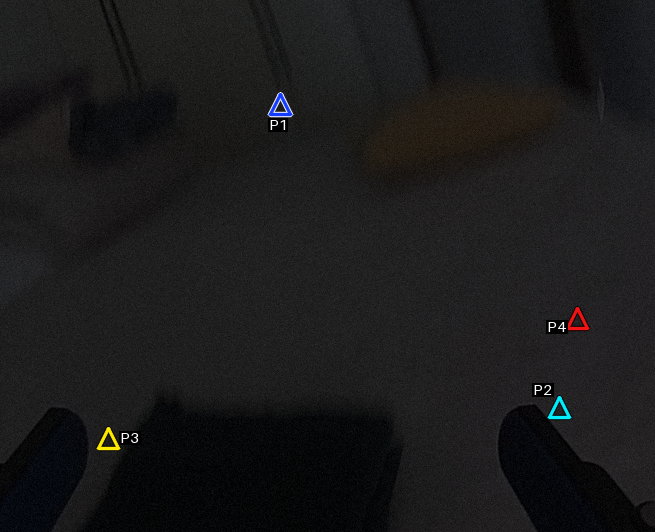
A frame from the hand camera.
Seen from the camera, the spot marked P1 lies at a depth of 226cm.
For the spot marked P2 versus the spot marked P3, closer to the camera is the spot marked P2.
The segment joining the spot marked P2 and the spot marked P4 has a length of 11cm.
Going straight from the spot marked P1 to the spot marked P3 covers 202cm.
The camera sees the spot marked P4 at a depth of 42cm.
